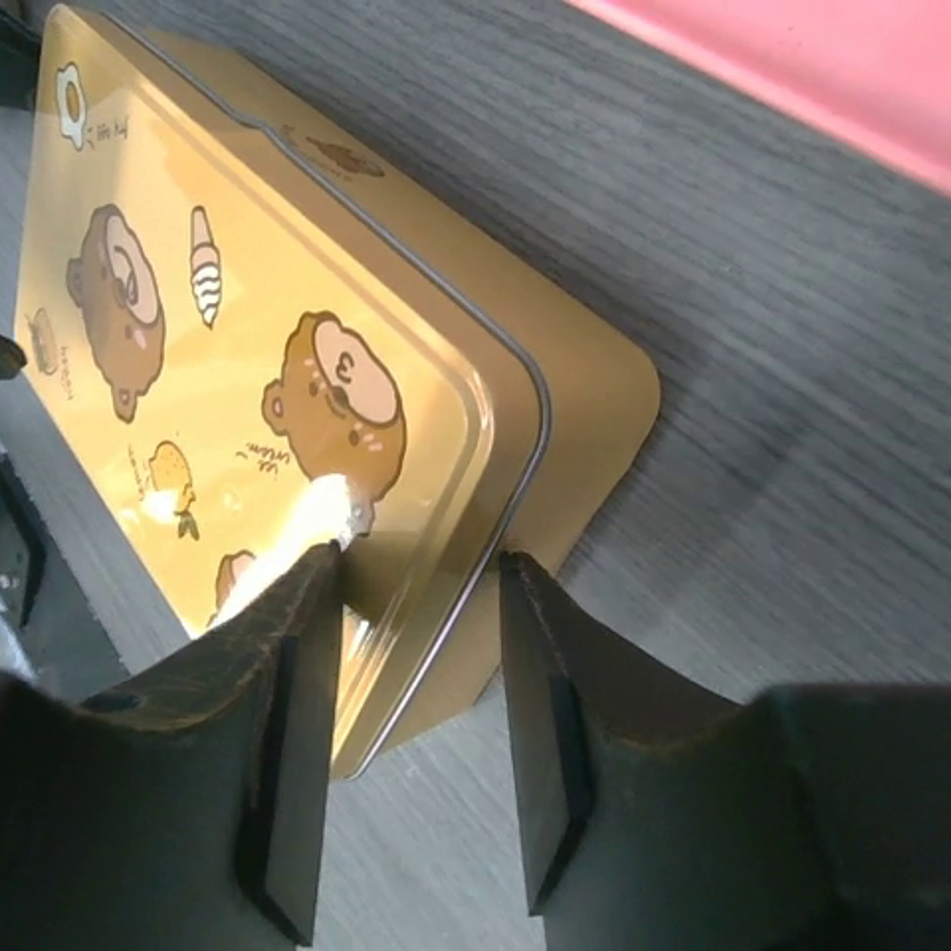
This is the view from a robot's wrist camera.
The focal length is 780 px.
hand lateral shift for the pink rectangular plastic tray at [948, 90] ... Right by 7.7 centimetres.
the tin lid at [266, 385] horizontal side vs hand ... Left.
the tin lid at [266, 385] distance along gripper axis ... 3.1 centimetres.
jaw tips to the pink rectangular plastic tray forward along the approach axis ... 3.3 centimetres.
